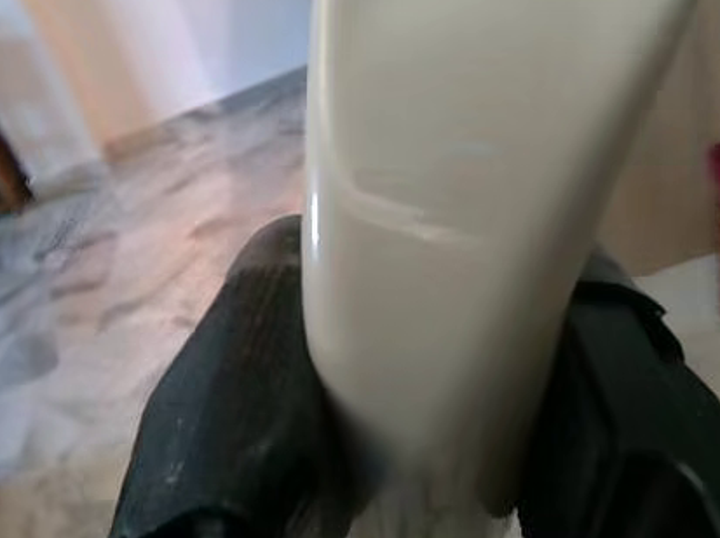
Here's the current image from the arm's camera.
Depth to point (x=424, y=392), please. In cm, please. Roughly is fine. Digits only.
6
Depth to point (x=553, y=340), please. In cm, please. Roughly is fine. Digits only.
6
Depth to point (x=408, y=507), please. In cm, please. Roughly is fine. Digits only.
7
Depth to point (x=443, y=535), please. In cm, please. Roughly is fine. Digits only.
7
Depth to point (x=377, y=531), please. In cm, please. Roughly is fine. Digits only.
7
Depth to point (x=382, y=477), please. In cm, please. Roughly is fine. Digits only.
7
